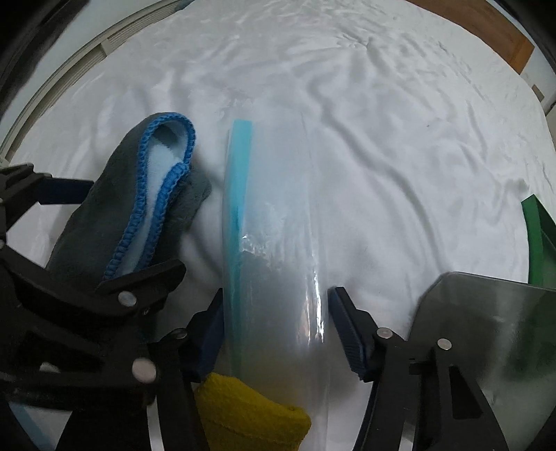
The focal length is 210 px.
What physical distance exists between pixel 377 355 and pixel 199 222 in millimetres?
115

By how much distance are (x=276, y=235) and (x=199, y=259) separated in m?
0.046

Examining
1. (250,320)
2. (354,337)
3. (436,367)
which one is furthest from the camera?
(250,320)

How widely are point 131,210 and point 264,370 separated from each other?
0.102 metres

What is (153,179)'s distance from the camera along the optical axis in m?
0.099

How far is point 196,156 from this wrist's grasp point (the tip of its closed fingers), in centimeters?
10.8

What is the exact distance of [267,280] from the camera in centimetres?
11.1

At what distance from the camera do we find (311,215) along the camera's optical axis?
123 millimetres

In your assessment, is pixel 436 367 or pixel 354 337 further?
pixel 354 337

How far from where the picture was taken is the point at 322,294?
0.369 ft

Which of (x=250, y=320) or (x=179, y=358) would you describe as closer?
(x=179, y=358)

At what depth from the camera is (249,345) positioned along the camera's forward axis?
9.9cm

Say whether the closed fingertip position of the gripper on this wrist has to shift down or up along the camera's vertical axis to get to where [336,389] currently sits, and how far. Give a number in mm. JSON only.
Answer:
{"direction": "down", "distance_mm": 54}

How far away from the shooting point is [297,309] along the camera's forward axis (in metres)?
0.108

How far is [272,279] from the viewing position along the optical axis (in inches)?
4.38

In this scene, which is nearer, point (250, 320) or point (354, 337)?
point (354, 337)

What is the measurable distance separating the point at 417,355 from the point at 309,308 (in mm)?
62

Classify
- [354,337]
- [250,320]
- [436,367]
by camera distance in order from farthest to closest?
[250,320] → [354,337] → [436,367]

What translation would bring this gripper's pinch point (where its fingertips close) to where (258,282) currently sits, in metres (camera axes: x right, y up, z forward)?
(-0.012, 0.012, -0.020)

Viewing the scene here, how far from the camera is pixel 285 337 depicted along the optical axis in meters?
0.102

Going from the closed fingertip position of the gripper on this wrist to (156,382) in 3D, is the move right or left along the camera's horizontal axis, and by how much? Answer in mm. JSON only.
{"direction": "left", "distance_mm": 35}

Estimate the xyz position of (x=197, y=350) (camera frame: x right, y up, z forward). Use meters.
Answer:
(-0.029, -0.041, 0.066)

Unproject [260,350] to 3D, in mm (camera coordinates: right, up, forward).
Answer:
(-10, -58, 98)

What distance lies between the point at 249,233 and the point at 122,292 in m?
0.072

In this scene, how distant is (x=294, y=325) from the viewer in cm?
10.5

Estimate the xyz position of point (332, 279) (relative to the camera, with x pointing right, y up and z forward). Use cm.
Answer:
(2.9, -2.4, 11.6)

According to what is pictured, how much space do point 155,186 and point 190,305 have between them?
0.069 meters
